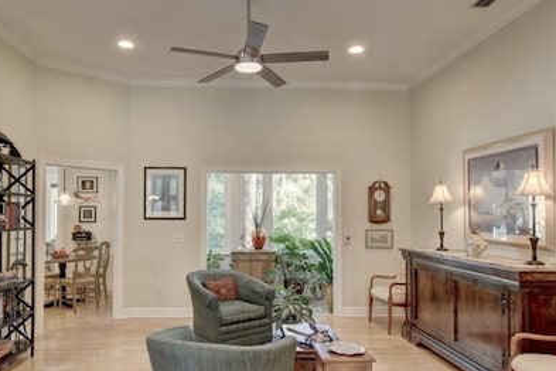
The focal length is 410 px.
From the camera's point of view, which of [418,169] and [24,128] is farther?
[418,169]

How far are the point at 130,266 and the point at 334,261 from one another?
9.76 ft

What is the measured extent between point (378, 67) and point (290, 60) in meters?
2.58

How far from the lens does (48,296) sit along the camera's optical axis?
6.28 metres

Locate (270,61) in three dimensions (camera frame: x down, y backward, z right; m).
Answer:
(-0.99, -3.31, -0.08)

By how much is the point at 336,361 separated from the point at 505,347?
1702 mm

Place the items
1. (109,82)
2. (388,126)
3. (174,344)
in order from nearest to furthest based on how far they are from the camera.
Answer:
1. (174,344)
2. (109,82)
3. (388,126)

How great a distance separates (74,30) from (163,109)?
1.88 m

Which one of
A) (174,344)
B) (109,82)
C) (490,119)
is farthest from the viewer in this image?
(109,82)

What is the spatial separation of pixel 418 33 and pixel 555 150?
70.0 inches

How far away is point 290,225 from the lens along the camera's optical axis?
25.7 feet

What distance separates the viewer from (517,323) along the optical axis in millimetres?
3274

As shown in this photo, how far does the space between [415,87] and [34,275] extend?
5657 mm

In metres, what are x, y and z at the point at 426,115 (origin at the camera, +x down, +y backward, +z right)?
(-0.94, -5.94, 1.97)

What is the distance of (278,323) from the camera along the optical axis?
144 inches

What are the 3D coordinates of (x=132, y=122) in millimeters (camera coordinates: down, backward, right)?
(-912, -5664, -2125)

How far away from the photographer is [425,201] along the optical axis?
593 centimetres

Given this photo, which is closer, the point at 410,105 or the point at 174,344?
the point at 174,344

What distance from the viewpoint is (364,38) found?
466cm

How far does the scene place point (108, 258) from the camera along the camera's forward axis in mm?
6787

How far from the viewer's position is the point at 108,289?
7.35 meters

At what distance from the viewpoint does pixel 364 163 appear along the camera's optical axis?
6.27 meters
